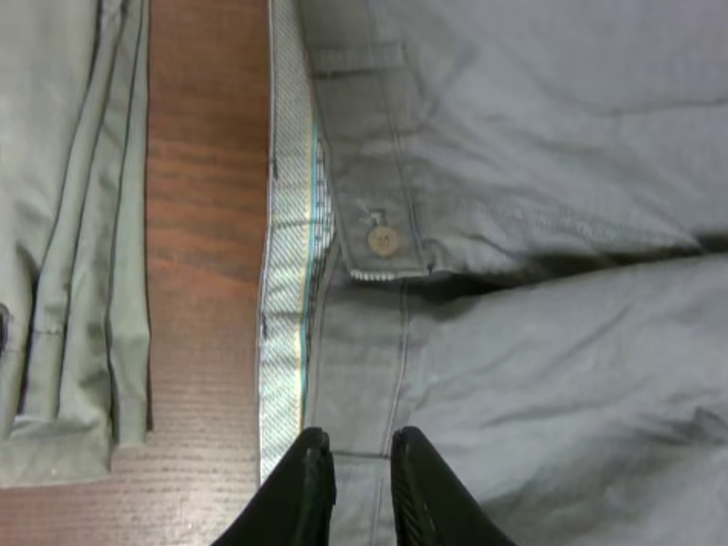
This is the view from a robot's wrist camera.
### Is there more horizontal room between the grey cloth near column 9, row 82 and the right edge of the photo than between it and the left edge?
yes

### I want a half-size crop that includes the grey cloth near column 9, row 82. Which half do I discard, right or left?
right

